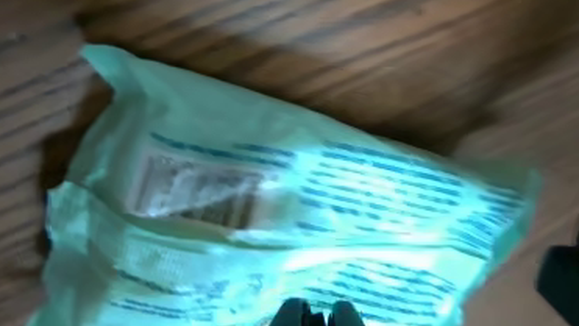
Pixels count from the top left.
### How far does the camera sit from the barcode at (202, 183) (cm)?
10.2 cm.

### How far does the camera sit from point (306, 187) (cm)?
10.9 cm.

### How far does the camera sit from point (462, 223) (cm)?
13.2 cm.

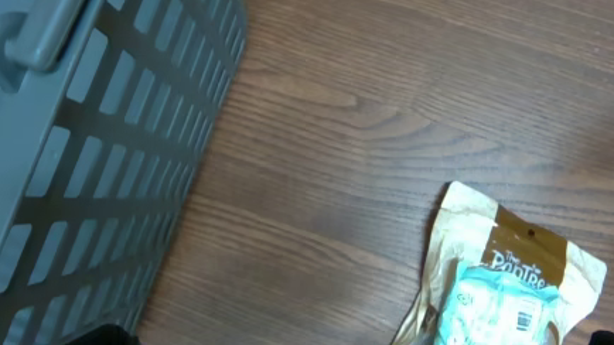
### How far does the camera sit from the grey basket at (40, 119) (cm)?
14.9 cm.

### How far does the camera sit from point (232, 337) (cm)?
39.0 cm.

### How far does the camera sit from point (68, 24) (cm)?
14.4 cm.

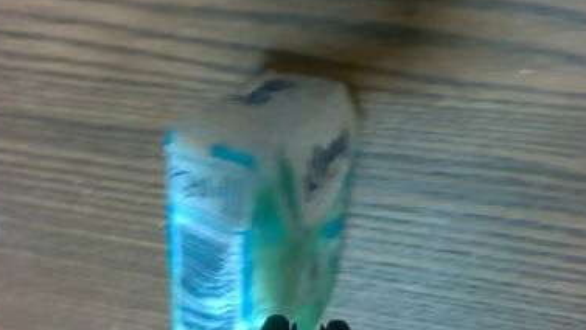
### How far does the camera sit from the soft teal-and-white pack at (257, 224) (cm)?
9.3 cm.

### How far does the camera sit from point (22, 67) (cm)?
15.2 cm.

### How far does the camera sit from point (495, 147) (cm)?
12.9 cm.

